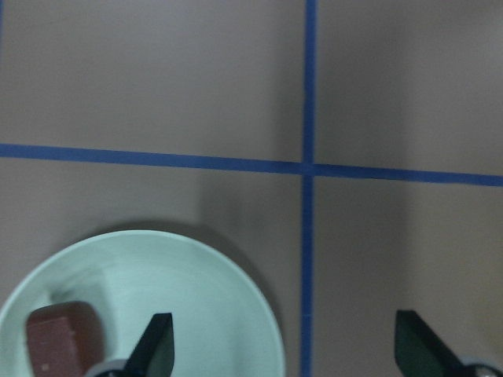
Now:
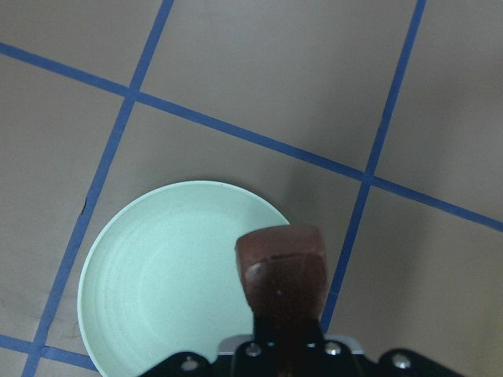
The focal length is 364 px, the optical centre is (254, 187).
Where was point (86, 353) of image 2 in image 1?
out of view
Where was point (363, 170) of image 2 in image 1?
[299, 161]
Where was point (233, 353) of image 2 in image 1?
on the gripper
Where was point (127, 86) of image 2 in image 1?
out of view
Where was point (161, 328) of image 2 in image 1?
out of view
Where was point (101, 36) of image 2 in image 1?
out of view
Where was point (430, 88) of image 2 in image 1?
[354, 37]
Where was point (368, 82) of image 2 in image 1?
[277, 51]
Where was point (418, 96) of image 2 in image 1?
[343, 51]
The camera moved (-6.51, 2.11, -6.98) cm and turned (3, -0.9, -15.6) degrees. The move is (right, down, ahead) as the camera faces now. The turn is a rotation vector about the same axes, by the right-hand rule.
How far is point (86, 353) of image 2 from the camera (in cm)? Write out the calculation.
In image 1: out of view, so can't triangulate
Depth by eye ≈ 32.0 cm
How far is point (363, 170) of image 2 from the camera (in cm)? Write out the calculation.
In image 1: (299, 161)
Lens distortion: small
Without the rotation = (299, 161) rotated by (-3, 0.9, 15.6) degrees = (307, 194)
Parallax in x = 307 − 363 = -56 px
Pixels from centre = 307 − 254 = 53 px
Depth = (focal length × move right − pixels from centre × move ahead) ÷ parallax = (364 × (-6.51) − 53 × (-6.98)) ÷ (-56) = (-2369.64 − (-369.94)) ÷ (-56) = -1999.7 ÷ (-56) = 35.7 cm
